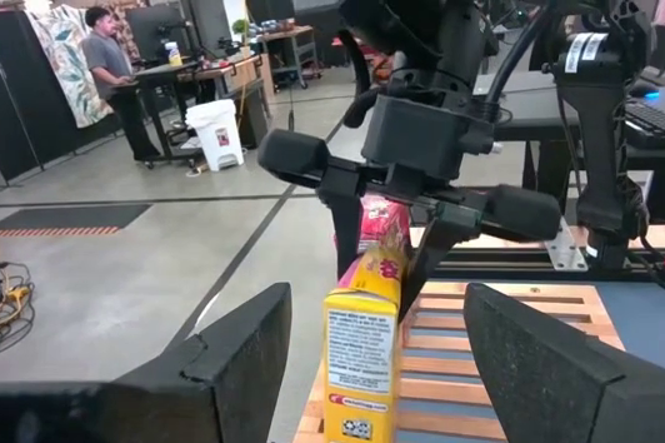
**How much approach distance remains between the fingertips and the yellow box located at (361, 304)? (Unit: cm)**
roughly 10 cm

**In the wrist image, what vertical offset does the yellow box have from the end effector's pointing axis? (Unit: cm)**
down by 6 cm

